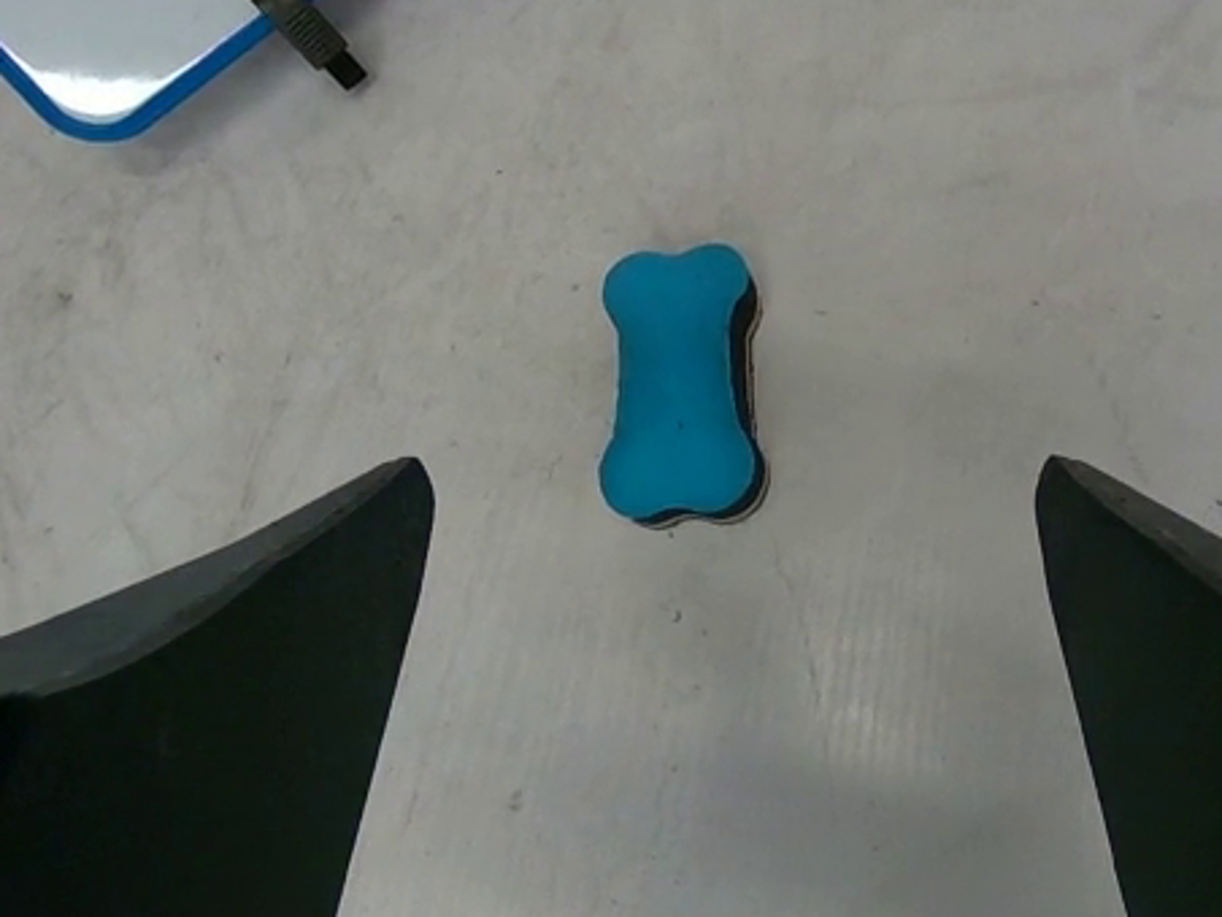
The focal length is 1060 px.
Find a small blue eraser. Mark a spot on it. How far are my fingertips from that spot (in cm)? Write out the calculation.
Where the fingertips would meet: pixel (728, 493), depth: about 14.9 cm
Small blue eraser: pixel (685, 455), depth: about 26.0 cm
Ahead = object depth - fingertip depth = 26.0 - 14.9 = 11.1 cm
Right of the fingertips: about -1.2 cm
Down from the fingertips: about 0.4 cm
Total distance = sqrt(ahead^2 + right^2 + down^2) = sqrt(11.1^2 + (-1.2)^2 + 0.4^2) = 11.2 cm
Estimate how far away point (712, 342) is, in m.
0.269
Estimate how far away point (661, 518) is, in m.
0.267
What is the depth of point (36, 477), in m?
0.322
